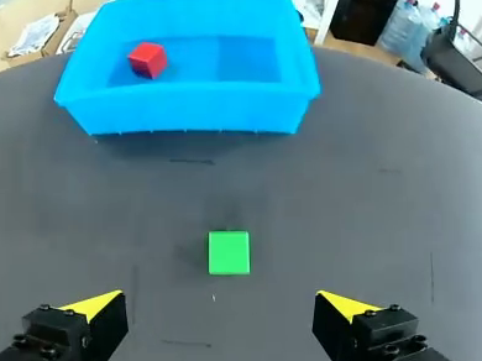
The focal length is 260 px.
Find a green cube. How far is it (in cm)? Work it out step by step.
Pixel: (230, 254)
Opposite edges: (229, 230), (229, 275)
Size in the image = 275 - 230 = 45 px
Actual size ≈ 3.2 cm
Depth = focal length · actual size / size in the image = 260 · 3.2 / 45 = 18.5 cm
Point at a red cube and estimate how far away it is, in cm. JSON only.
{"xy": [145, 57], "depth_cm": 23.4}
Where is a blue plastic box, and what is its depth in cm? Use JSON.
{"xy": [187, 104], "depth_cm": 20.2}
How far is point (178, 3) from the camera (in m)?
0.23
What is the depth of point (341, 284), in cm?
20.7
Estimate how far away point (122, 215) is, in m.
0.22
